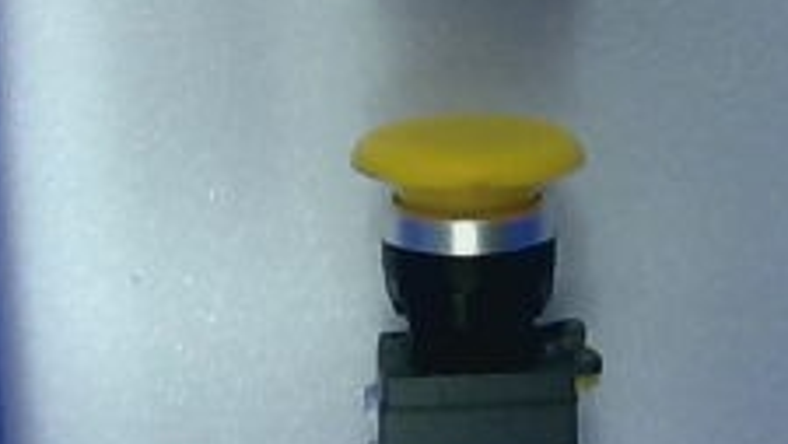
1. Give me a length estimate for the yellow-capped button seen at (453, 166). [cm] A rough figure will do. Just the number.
3
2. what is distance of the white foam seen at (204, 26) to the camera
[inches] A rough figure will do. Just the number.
11
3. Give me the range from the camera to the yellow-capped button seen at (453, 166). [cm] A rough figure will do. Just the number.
26
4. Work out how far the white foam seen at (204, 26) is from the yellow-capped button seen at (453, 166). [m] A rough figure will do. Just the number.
0.06
